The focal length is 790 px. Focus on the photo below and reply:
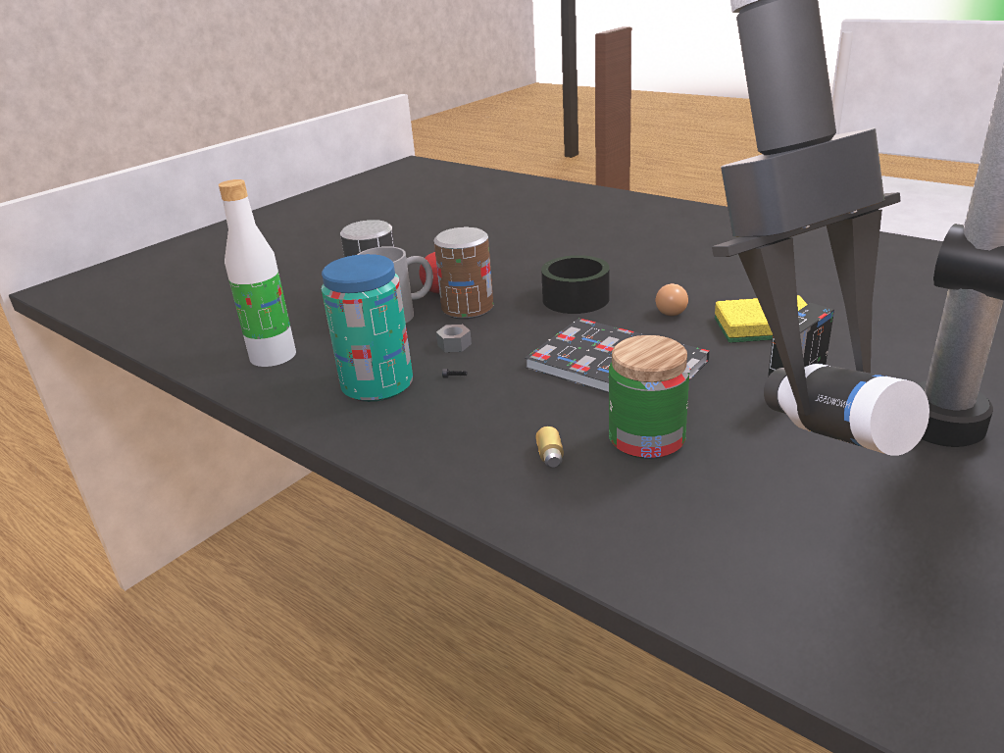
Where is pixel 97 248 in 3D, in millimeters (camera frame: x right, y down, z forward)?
(-707, -224, 1389)

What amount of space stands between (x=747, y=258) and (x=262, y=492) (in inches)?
62.07

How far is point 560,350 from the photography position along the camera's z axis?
0.98 meters

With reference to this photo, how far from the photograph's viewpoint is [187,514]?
1.69m

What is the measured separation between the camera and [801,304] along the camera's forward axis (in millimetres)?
1019

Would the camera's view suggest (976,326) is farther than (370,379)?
No

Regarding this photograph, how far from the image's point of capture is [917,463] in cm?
76.4

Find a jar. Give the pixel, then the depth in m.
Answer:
(367, 326), 0.875 m

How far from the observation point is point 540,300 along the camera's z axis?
1.14 m

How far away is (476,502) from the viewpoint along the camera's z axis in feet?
2.48

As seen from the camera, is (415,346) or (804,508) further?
(415,346)

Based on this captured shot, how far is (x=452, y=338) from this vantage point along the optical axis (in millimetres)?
1013

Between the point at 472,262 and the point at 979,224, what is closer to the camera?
the point at 979,224

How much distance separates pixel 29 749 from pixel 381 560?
0.67 m

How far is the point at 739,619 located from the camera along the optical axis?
0.61m

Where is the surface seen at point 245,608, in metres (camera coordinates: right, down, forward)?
(-0.503, 0.455, 1.557)

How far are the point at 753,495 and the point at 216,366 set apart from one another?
68.5cm

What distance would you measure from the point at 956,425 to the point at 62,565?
1.71 meters
